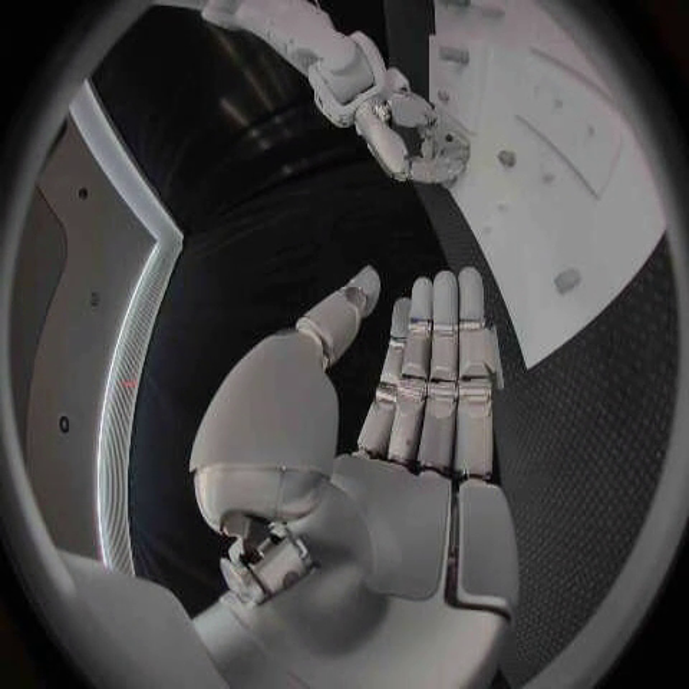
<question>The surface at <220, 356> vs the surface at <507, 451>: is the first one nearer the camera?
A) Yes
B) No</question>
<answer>B</answer>
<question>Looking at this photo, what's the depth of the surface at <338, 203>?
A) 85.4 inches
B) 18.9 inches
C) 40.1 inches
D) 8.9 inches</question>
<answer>C</answer>
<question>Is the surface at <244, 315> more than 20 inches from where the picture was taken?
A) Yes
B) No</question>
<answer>A</answer>
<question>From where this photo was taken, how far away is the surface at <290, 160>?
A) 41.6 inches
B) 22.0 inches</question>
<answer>A</answer>
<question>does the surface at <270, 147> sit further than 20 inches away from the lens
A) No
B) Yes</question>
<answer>B</answer>
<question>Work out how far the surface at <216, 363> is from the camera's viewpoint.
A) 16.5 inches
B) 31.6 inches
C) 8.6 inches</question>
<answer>B</answer>
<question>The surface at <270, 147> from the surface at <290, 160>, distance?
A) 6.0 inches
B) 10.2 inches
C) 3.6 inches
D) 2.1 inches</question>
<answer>A</answer>
